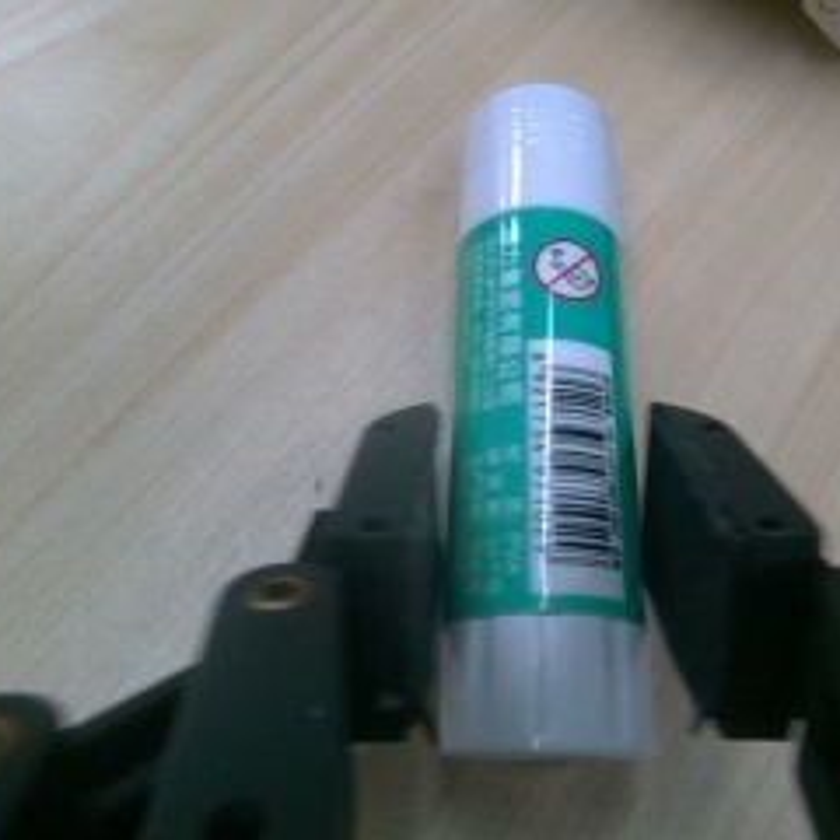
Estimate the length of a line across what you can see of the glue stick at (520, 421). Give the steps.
Physical size ≈ 2.0 cm
Edges: (456, 421), (628, 421)
Apparent size = 628 - 456 = 172 px
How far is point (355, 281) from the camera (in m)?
0.131
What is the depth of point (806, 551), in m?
0.070
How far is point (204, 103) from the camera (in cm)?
14.5
